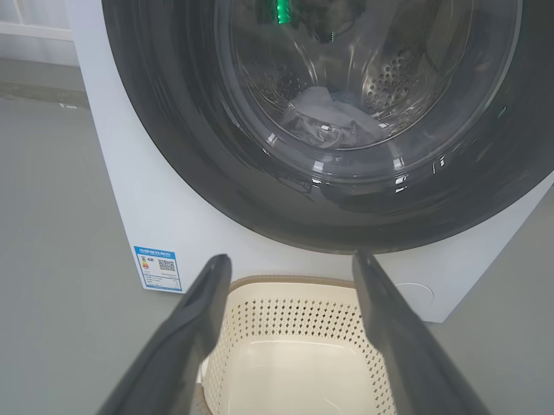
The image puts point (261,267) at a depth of 49 cm.
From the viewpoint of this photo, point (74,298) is 54 cm away.
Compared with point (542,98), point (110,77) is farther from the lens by 7 cm.
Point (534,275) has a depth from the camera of 67 cm.
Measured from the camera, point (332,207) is 36 cm away.
